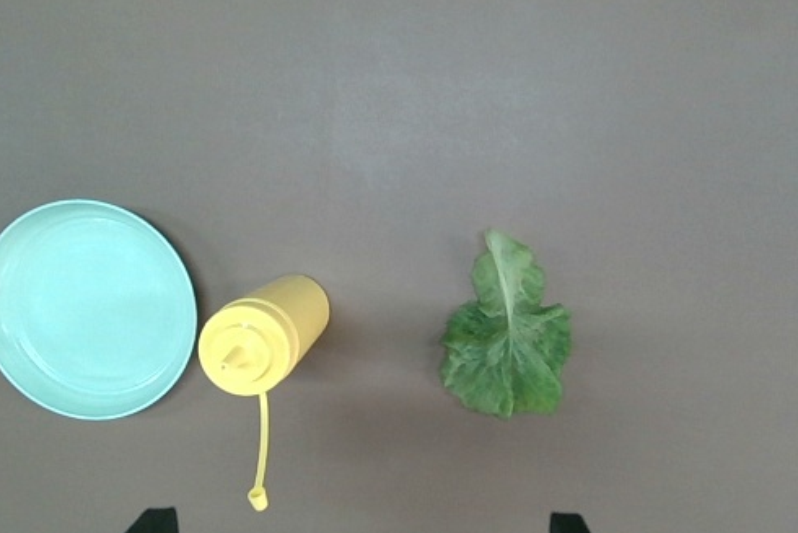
How broad is the green lettuce leaf at pixel (507,344)?
4.2 in.
Which one is closer to the lens, the mint-green plate at pixel (87,308) or the yellow squeeze bottle at pixel (256,338), in this image?
The yellow squeeze bottle.
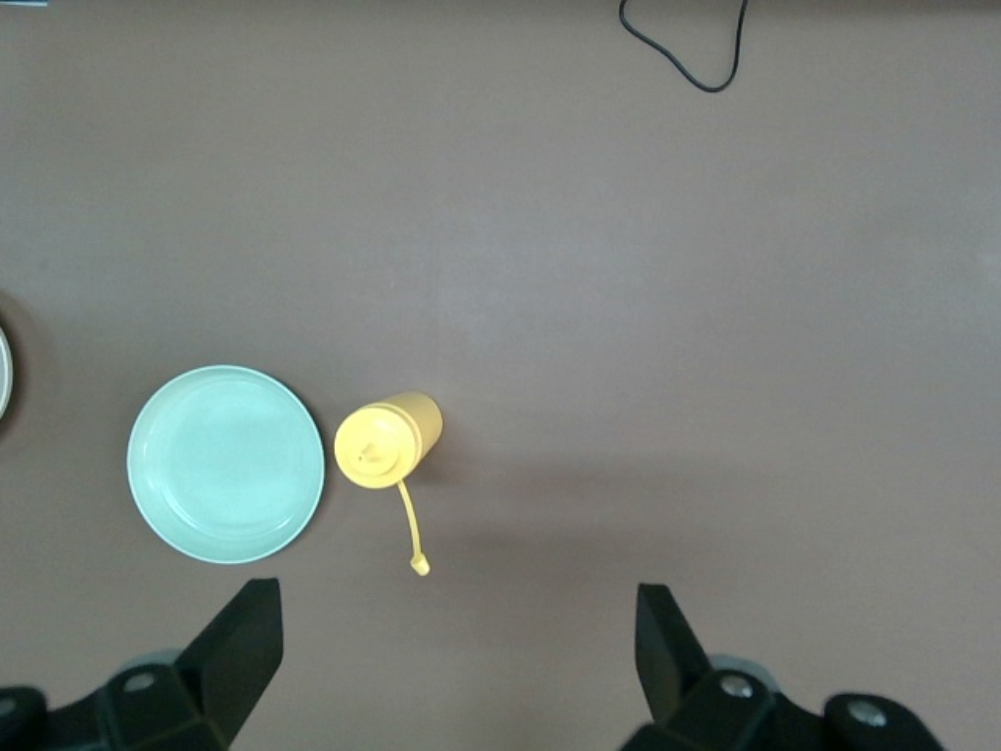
How broad is the mint-green plate at pixel (224,445)?
7.7 in.
